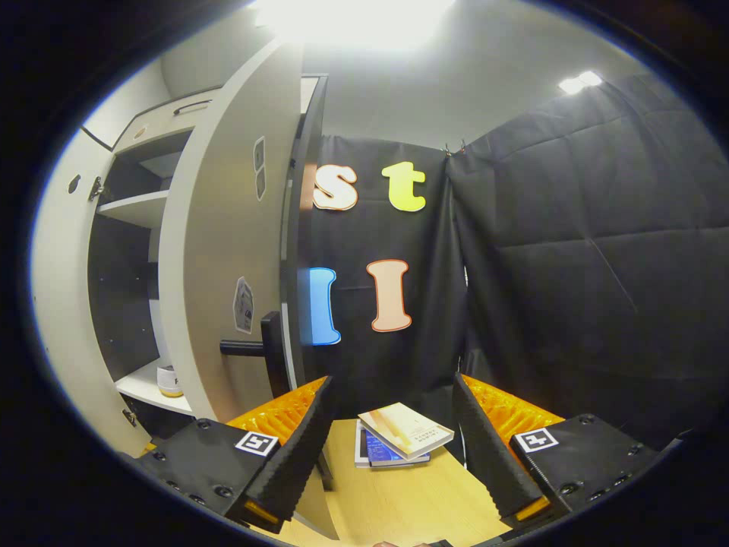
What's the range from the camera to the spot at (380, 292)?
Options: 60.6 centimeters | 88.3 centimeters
88.3 centimeters
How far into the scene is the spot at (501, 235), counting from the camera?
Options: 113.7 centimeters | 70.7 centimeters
70.7 centimeters
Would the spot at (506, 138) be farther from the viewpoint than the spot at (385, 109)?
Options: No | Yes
No
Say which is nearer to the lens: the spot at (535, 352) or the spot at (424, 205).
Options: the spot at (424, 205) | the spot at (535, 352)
the spot at (535, 352)
